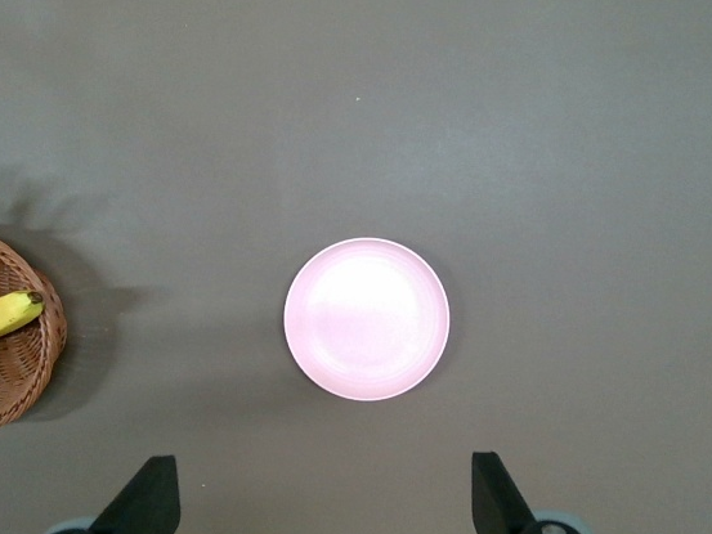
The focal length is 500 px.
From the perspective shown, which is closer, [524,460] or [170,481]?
[170,481]

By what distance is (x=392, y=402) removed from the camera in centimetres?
62.1

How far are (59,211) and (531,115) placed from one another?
1.922ft

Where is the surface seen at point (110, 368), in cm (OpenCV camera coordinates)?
(-31.4, 13.0, 63.0)

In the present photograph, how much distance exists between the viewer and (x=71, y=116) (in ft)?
1.999

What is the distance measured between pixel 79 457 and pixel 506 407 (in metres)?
0.556

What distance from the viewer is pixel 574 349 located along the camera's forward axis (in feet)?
1.998

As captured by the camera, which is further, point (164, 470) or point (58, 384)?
point (58, 384)

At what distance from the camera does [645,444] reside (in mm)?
614

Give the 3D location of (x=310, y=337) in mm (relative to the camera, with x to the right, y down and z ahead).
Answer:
(-55, 87, 608)

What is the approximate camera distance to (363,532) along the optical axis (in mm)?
634

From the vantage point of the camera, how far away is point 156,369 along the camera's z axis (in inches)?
24.74

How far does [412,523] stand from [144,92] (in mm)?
634

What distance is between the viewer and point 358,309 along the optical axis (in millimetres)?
608

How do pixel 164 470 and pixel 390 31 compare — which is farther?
pixel 390 31

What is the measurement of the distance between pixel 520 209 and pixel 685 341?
0.864ft

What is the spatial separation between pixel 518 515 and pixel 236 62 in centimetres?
60.0

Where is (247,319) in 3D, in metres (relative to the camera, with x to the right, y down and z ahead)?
(-0.134, 0.066, 0.620)

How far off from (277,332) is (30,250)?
0.327 m

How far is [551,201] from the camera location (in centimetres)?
59.8

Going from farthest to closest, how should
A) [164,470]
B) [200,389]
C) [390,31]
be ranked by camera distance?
1. [200,389]
2. [390,31]
3. [164,470]

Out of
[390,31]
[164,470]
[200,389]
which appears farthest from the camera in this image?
[200,389]

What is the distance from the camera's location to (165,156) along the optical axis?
0.609m
